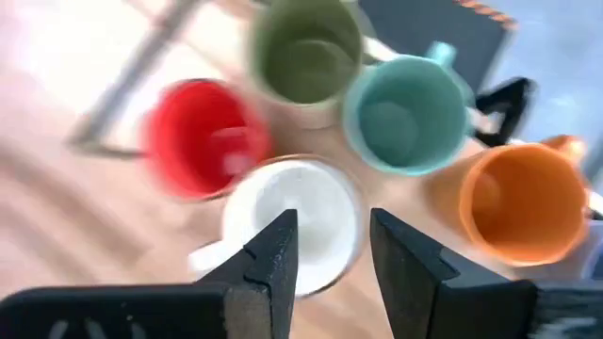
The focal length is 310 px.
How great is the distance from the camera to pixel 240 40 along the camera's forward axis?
0.366 meters

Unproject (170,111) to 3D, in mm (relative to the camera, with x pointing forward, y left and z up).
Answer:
(222, 100, 43)

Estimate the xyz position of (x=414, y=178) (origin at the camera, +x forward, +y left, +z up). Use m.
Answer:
(0.310, -0.109, -0.008)

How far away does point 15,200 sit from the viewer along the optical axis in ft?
1.208

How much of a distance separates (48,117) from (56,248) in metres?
0.160

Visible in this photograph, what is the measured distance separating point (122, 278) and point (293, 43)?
1.094 ft

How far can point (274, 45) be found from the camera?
0.267 metres

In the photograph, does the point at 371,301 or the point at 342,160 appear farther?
the point at 371,301

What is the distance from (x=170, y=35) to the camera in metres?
0.369

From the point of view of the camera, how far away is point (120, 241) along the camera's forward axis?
0.363 metres

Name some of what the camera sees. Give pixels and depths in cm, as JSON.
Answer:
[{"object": "teal green mug", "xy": [407, 112], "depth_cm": 30.0}]

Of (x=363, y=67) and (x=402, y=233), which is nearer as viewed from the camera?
(x=402, y=233)

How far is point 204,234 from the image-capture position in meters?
0.360

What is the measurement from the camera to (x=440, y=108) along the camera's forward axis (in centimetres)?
23.3

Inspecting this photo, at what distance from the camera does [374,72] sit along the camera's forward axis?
21.5cm

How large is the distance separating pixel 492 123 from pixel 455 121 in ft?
0.504

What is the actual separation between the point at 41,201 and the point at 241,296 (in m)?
0.454
